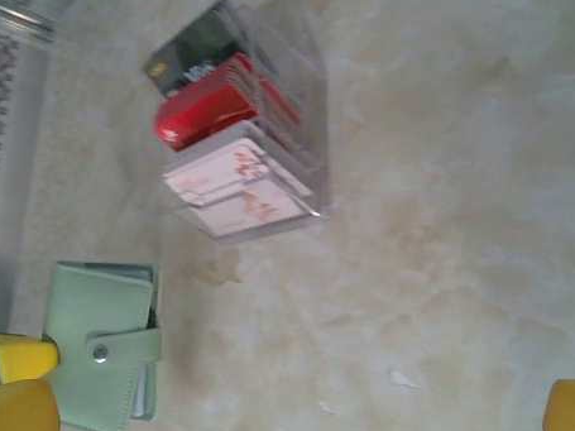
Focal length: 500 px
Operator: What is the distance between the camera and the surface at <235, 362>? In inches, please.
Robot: Roughly 13.0 in from the viewpoint.
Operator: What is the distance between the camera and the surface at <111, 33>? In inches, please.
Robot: Roughly 24.1 in from the viewpoint.
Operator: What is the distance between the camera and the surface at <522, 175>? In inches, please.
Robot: Roughly 8.3 in from the viewpoint.
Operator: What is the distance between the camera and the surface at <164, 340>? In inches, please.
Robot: Roughly 15.7 in from the viewpoint.
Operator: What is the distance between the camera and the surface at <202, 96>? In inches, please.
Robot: Roughly 11.4 in from the viewpoint.
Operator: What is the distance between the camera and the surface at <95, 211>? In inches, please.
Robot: Roughly 21.7 in from the viewpoint.
